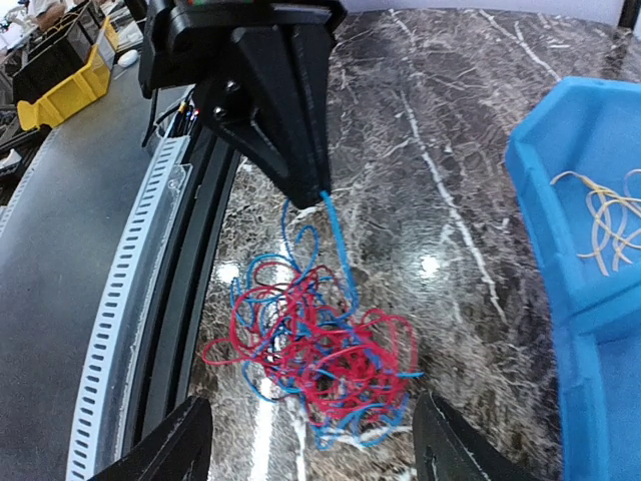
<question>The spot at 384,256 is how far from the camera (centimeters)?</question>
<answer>27.0 centimeters</answer>
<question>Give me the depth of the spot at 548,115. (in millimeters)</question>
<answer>202 millimeters</answer>
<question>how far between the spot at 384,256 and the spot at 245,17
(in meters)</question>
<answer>0.201 meters</answer>
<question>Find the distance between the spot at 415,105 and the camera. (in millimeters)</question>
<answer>352 millimeters</answer>
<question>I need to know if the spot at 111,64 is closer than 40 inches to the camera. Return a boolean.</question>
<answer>true</answer>
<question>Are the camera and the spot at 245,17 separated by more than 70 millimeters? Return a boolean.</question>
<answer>true</answer>
